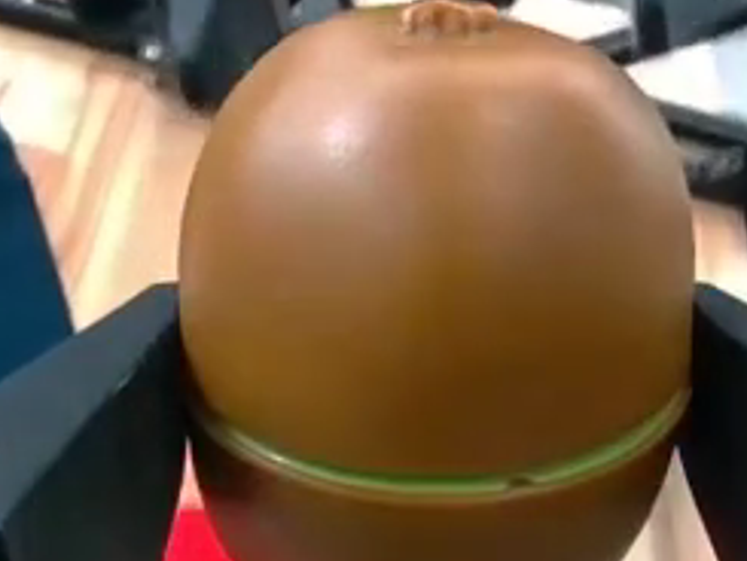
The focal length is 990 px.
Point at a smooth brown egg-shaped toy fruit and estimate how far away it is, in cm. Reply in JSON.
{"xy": [437, 333], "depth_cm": 7.9}
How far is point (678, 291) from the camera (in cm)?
9.0
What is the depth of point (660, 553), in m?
0.511
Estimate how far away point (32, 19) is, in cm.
63.1
